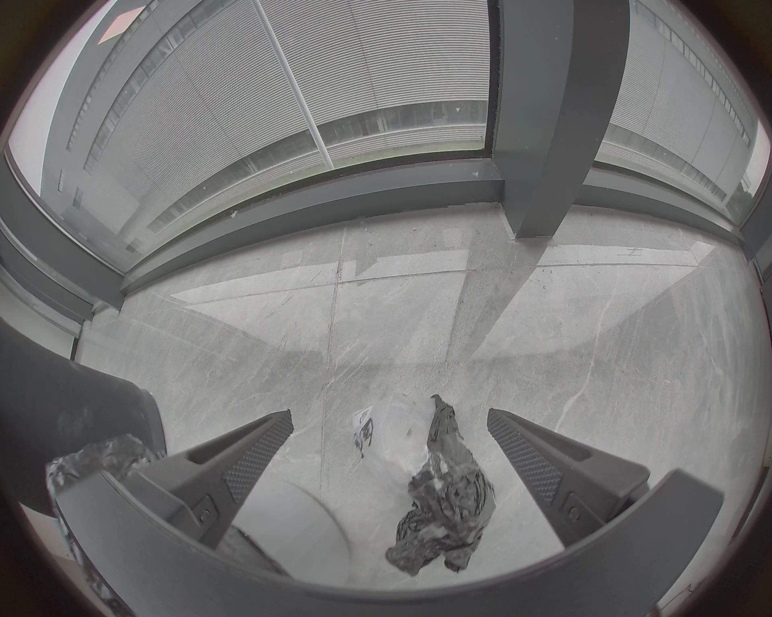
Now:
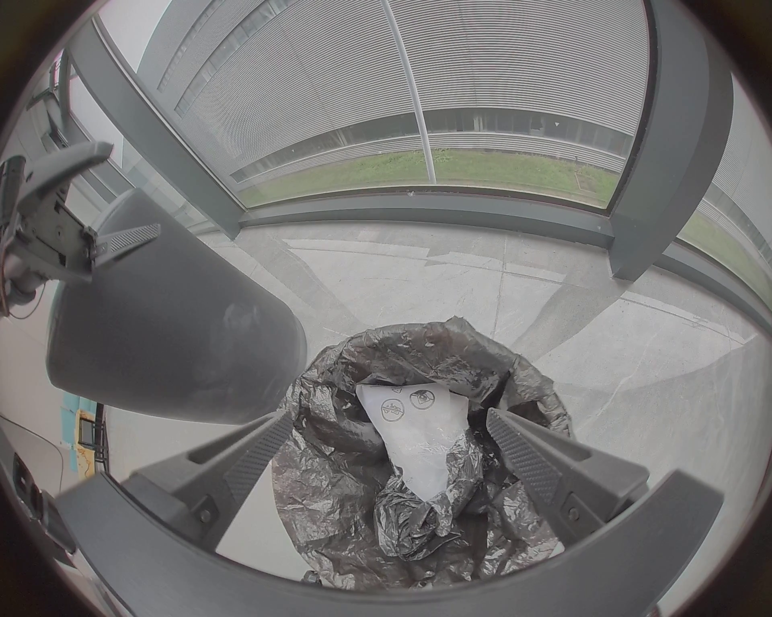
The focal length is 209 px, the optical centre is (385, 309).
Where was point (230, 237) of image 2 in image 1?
[117, 309]
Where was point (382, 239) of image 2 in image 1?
[213, 280]
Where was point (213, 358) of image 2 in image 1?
out of view
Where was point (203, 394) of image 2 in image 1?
out of view
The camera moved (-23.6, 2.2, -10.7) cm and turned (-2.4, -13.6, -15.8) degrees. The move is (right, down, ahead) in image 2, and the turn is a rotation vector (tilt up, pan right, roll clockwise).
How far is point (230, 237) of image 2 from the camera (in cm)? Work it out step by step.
Match in image 1: (117, 309)
Lens distortion: too large to triangulate
Estimated depth ≈ 88.8 cm
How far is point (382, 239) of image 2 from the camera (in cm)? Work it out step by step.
Match in image 1: (213, 280)
Lens distortion: too large to triangulate
Estimated depth ≈ 55.0 cm
